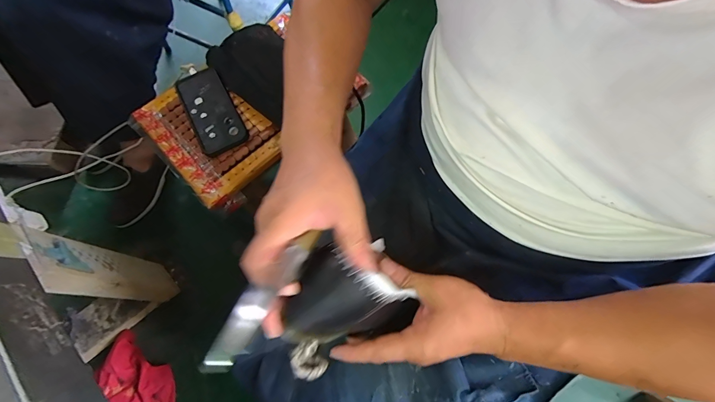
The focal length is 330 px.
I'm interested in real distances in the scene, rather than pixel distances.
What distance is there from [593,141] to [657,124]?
0.04 meters

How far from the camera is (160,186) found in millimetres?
1044

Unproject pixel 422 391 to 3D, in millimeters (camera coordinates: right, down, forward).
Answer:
(71, 210, 365)

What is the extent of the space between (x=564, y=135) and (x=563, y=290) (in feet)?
0.65

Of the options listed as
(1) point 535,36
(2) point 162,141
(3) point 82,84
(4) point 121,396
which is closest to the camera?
(1) point 535,36

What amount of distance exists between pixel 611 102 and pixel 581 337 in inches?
7.58

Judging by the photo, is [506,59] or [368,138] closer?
[506,59]

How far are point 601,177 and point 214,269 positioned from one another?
1.00 m

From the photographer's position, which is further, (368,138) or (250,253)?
(368,138)

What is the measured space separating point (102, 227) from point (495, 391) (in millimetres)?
1099

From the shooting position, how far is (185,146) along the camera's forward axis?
56.9 cm

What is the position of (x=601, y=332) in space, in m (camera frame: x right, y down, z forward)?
(0.200, 0.108, 0.271)

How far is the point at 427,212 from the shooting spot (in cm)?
40.5

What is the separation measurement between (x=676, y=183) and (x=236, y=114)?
574 millimetres

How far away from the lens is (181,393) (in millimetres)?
861

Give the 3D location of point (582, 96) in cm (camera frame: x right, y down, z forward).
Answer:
(14.3, -6.6, 21.0)

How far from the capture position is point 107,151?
0.85 metres

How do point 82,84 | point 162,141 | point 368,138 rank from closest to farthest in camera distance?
point 368,138 < point 162,141 < point 82,84

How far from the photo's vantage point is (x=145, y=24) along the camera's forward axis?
2.370ft

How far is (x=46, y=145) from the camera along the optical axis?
1.02 meters

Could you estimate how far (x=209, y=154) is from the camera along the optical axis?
0.55 metres

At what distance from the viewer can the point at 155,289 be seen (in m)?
0.81

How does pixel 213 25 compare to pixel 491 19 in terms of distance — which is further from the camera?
pixel 213 25
